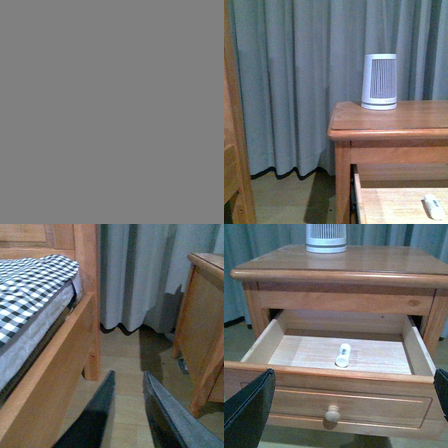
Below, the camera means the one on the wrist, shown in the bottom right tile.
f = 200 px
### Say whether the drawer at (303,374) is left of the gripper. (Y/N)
Y

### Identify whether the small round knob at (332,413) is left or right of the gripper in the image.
left

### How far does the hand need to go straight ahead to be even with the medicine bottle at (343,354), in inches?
12.2

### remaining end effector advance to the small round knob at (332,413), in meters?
0.132

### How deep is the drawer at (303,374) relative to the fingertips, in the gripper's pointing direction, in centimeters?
14.0

